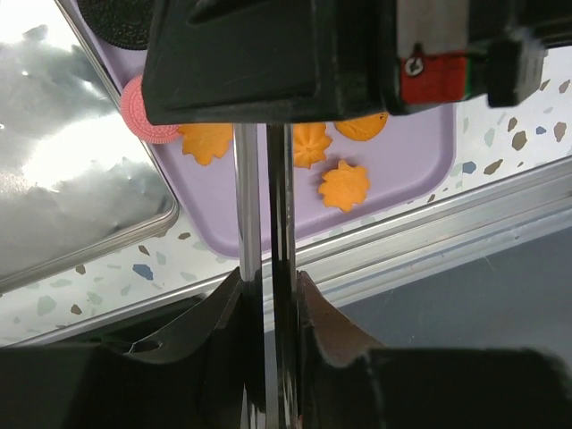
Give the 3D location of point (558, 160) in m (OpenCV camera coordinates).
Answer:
(0.256, -0.055, 0.331)

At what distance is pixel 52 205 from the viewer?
0.832 feet

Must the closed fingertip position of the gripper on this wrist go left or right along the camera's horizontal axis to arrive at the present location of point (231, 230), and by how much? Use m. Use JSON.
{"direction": "left", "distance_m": 0.043}

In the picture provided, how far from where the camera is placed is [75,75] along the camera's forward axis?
0.698 feet

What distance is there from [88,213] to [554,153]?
41.2 cm

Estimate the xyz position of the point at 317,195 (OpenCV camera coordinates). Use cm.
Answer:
(2.2, -1.8, 29.2)

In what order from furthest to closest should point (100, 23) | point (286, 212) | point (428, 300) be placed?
point (428, 300)
point (100, 23)
point (286, 212)

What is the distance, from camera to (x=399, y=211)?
32.4 cm

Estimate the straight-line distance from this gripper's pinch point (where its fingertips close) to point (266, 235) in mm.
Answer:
158

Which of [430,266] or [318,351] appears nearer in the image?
[318,351]

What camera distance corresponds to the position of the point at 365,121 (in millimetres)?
258

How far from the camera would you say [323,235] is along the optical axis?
321 millimetres

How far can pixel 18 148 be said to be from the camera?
229 mm

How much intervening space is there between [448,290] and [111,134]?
14.47 inches

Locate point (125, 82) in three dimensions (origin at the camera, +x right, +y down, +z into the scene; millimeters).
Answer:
(-103, -84, 215)

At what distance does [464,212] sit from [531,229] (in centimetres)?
9.4

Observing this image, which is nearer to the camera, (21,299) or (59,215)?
(59,215)

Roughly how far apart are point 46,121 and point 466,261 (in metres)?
0.39

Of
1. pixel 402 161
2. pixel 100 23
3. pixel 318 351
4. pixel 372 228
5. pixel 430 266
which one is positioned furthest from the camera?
pixel 430 266

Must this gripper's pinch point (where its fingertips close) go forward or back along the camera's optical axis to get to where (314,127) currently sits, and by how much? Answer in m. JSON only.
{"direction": "forward", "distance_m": 0.104}

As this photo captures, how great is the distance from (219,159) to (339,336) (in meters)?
0.20

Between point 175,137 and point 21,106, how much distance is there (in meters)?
0.10

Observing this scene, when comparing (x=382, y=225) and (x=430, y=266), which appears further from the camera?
(x=430, y=266)

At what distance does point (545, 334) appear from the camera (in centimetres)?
48.8

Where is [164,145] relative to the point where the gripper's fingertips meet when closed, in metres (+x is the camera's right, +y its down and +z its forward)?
(-0.081, -0.075, 0.094)

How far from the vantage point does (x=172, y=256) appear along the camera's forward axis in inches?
11.82

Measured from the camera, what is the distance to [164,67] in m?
0.09
